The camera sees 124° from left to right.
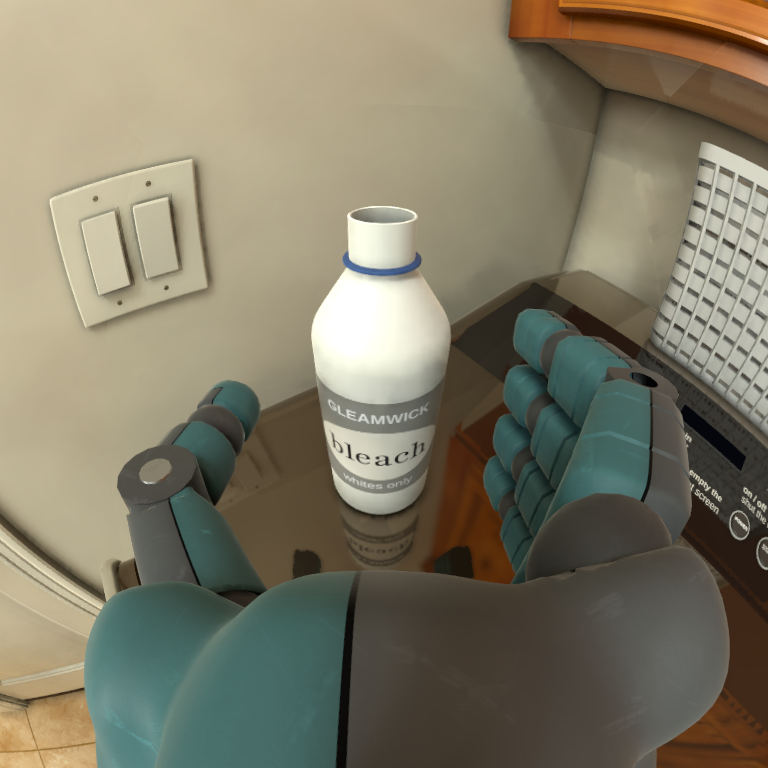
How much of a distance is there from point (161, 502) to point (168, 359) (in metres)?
0.276

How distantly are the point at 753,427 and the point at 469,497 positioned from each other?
37.4 centimetres

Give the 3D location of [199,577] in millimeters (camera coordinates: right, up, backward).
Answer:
(-45, -47, -69)

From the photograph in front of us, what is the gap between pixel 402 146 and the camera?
1.068 ft

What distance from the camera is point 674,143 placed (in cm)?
37.2

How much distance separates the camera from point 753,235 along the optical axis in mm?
283

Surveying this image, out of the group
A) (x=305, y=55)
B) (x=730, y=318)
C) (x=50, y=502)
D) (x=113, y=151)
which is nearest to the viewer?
(x=113, y=151)

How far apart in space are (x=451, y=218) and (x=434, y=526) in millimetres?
374

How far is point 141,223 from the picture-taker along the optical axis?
21.9 cm

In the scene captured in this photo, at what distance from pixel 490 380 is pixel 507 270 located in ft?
0.985

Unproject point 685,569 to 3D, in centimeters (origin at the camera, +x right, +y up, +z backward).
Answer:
(3.7, -2.2, -2.8)

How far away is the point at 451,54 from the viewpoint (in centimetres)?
27.3

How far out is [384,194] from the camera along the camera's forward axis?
35.3 cm

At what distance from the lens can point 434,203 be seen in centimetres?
39.8

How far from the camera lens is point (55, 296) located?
0.207m

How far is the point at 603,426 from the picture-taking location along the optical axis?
0.064m

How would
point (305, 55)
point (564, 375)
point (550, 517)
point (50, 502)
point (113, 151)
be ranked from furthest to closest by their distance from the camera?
point (50, 502), point (305, 55), point (113, 151), point (564, 375), point (550, 517)

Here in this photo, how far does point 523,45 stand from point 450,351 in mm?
446

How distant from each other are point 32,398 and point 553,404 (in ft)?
1.395

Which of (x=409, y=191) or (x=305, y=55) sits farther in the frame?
(x=409, y=191)

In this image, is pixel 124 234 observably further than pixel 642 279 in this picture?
No

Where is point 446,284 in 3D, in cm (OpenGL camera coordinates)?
(9.1, 14.5, -49.9)

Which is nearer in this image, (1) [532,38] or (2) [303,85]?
(2) [303,85]
